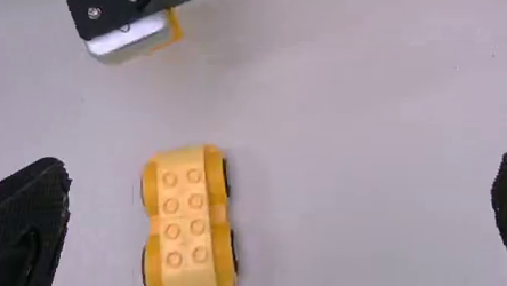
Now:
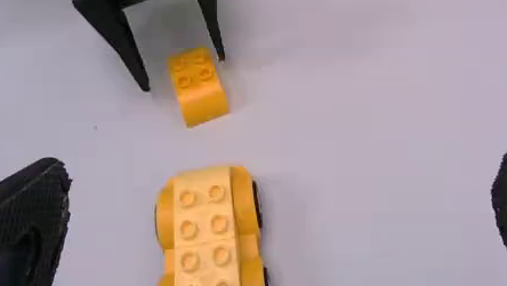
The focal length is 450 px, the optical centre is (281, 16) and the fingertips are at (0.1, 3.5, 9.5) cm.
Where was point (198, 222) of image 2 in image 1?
[178, 199]
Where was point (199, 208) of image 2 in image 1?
[179, 188]
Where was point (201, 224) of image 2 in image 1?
[181, 201]
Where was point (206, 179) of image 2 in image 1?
[184, 163]
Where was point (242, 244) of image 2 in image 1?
[213, 213]
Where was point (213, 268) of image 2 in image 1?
[191, 236]
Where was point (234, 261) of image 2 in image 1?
[207, 230]
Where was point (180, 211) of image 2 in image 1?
[164, 188]
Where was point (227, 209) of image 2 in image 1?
[202, 189]
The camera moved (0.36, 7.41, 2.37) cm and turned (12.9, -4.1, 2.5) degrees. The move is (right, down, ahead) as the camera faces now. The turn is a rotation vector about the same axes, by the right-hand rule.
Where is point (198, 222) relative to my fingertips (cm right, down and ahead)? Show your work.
In image 1: (178, 199)
Lens distortion: small
Corrected for the turn = (178, 199) rotated by (-12.9, 4.1, -2.5) degrees = (212, 332)
Parallax in y = 332 - 222 = 110 px
Pixels from centre = 332 - 16 = 316 px
Depth = (focal length · move down - pixels from centre · move ahead) / parallax = (450 · 7.41 - 316 · 2.37) / 110 = (3334.5 - 748.92) / 110 = 2585.58 / 110 = 23.5 cm
Right of the camera = (x - centre x) · depth / focal length = (198 - 281) · 23.5 / 450 = -4.3 cm
Down from the camera = (y - centre y) · depth / focal length = (222 - 16) · 23.5 / 450 = 10.8 cm
Offset = (right, down, depth) - fingertips = (-4.3, 10.8, 23.5) - (0.1, 3.5, 9.5) = (-4.4, 7.3, 14.0) cm
Would closing now pinch that exact spot? no
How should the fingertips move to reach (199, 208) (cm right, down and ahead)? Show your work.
In image 1: (179, 188)
Lens distortion: small
Corrected for the turn = (179, 188) rotated by (-12.9, 4.1, -2.5) degrees = (213, 318)
Parallax in y = 318 - 208 = 110 px
Pixels from centre = 318 - 16 = 302 px
Depth = (focal length · move down - pixels from centre · move ahead) / parallax = (450 · 7.41 - 302 · 2.37) / 110 = (3334.5 - 715.74) / 110 = 2618.76 / 110 = 23.8 cm
Right of the camera = (x - centre x) · depth / focal length = (199 - 281) · 23.8 / 450 = -4.3 cm
Down from the camera = (y - centre y) · depth / focal length = (208 - 16) · 23.8 / 450 = 10.2 cm
Offset = (right, down, depth) - fingertips = (-4.3, 10.2, 23.8) - (0.1, 3.5, 9.5) = (-4.4, 6.7, 14.3) cm
Would closing now pinch that exact spot? no
